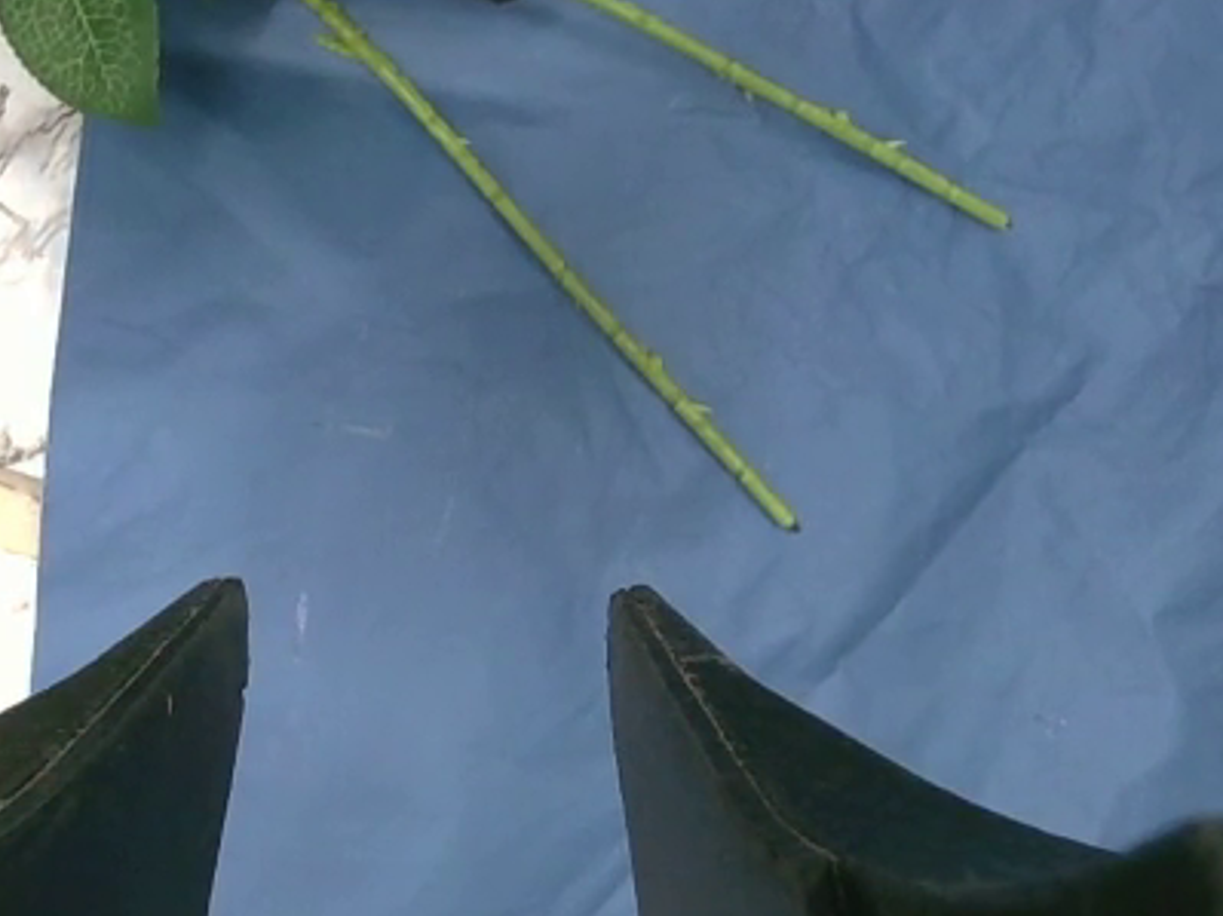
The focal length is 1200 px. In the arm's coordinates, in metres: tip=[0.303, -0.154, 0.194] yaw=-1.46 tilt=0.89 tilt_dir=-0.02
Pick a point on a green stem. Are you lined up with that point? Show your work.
Green stem: at (347, 38)
Where the gripper would land if it went straight down: (354, 531)
Gap right in the picture: about -0.001 m
Gap up in the picture: about 0.129 m
Picture right, in the arm's axes = (cos(yaw), sin(yaw)) = (cos(-1.46), sin(-1.46)) = (0.111, -0.994)
Picture up, in the arm's axes = (-sin(yaw), cos(yaw)) = (0.994, 0.111)
Move = gap right * picture right + gap up * picture up = -0.001 * (0.111, -0.994) + 0.129 * (0.994, 0.111) = (0.128, 0.015) m
Target = tip + move = (0.303, -0.154) + (0.128, 0.015) = (0.431, -0.139) m
Length of the move = sqrt(0.128^2 + 0.015^2) = 0.129 m
Lined up (within 0.02 m)? 0.129 >= 0.02, so no
